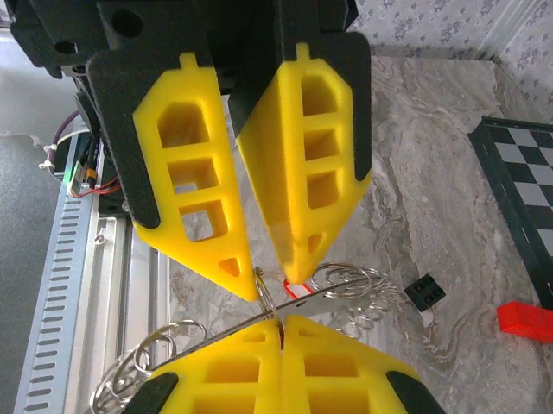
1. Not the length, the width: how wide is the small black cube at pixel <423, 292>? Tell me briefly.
Just about 3.7 centimetres.
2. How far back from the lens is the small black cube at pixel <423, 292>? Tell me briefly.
Its depth is about 39.4 centimetres.
